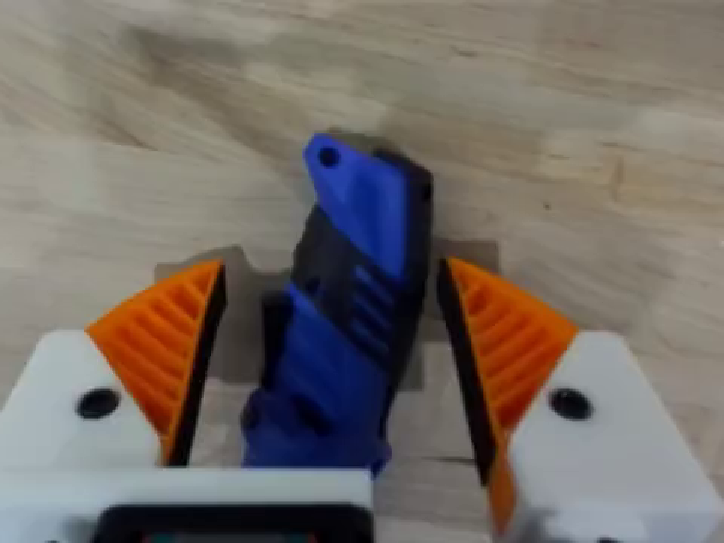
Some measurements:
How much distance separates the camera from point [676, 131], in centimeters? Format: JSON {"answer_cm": 21.4}
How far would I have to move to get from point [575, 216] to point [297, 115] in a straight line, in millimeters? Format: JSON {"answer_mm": 113}
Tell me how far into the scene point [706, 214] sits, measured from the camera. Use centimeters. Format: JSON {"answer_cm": 22.1}
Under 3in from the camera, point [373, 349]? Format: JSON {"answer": false}
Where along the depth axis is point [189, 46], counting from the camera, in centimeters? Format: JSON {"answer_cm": 19.5}
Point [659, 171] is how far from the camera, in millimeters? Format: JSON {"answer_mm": 216}
